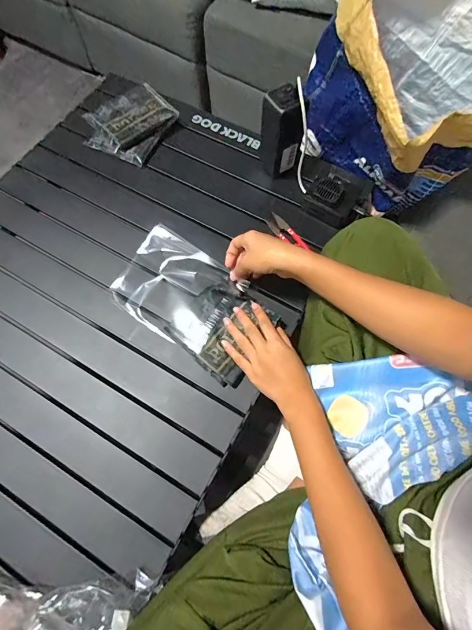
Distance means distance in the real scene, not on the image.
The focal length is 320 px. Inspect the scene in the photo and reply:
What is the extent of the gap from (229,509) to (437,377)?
1.059 feet

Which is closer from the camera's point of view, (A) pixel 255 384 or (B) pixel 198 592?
(B) pixel 198 592

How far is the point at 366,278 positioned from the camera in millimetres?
382

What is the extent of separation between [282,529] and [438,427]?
215 mm

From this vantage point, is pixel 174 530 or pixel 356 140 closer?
pixel 174 530

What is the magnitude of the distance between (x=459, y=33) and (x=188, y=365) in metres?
0.656

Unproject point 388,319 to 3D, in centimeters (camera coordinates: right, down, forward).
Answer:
(17.2, 0.6, 36.5)

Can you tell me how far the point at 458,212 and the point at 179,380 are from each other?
1.923 feet

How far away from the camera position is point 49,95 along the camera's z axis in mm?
1428

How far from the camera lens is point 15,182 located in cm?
58.8

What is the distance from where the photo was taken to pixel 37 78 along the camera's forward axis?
4.617 feet

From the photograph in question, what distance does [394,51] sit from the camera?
56.4 cm

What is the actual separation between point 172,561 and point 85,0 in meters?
1.517

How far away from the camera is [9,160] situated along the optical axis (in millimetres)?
1204

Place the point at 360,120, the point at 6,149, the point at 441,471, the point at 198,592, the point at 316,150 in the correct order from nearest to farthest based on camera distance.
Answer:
the point at 198,592 < the point at 441,471 < the point at 360,120 < the point at 316,150 < the point at 6,149

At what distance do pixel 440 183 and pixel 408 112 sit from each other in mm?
190

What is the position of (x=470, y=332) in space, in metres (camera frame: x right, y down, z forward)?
(0.229, 0.017, 0.316)

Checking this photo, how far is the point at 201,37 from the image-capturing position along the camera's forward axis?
0.910m

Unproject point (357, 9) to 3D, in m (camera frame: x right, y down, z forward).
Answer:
(0.165, -0.412, 0.438)

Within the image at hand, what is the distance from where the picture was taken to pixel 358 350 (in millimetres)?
416

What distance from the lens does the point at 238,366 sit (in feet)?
1.486

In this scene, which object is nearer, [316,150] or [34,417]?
[34,417]

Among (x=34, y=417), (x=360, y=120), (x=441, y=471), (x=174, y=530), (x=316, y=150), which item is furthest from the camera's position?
(x=316, y=150)
